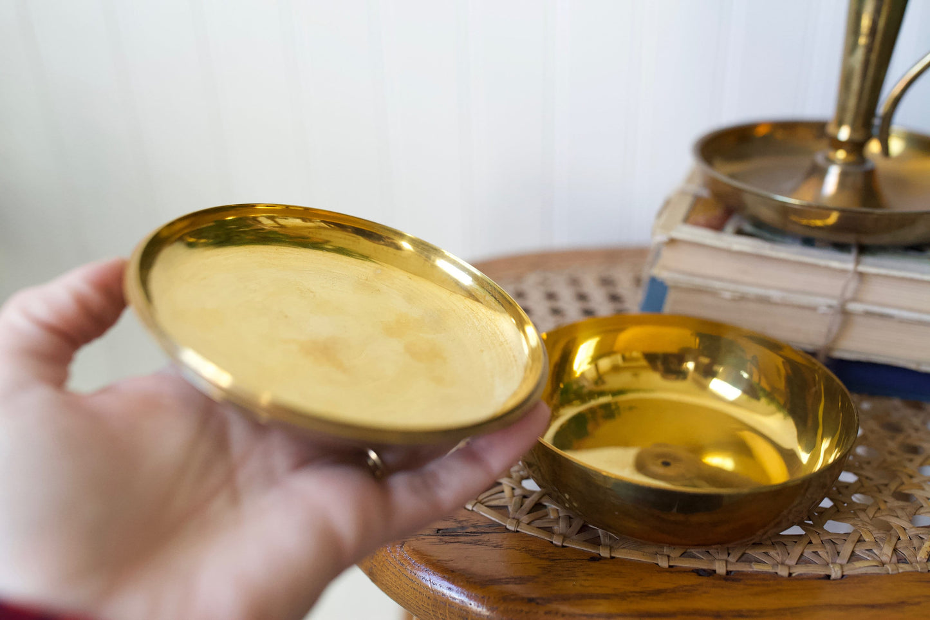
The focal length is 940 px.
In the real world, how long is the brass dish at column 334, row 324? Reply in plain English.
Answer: The maximum extent of the brass dish at column 334, row 324 is roughly 12cm.
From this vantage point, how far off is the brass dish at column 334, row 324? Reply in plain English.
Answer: Judging by eye, the brass dish at column 334, row 324 is 26cm from the camera.
